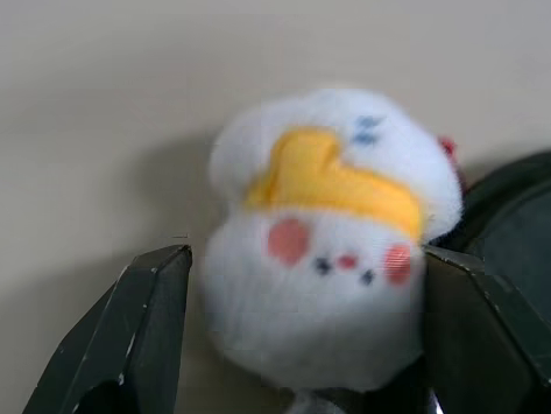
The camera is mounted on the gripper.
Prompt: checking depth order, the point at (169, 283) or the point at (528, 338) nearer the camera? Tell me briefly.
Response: Closer: the point at (528, 338)

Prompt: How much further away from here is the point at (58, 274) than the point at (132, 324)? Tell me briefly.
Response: Roughly 36 mm farther from the camera.

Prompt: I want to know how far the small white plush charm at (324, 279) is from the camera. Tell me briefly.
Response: Somewhere near 85 mm.

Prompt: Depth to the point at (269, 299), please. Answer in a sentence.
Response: Its depth is about 85 mm.

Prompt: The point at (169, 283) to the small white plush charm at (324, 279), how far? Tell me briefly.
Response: roughly 30 mm

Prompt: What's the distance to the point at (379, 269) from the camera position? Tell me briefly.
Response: Roughly 87 mm.

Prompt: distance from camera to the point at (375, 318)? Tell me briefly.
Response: 87 mm.

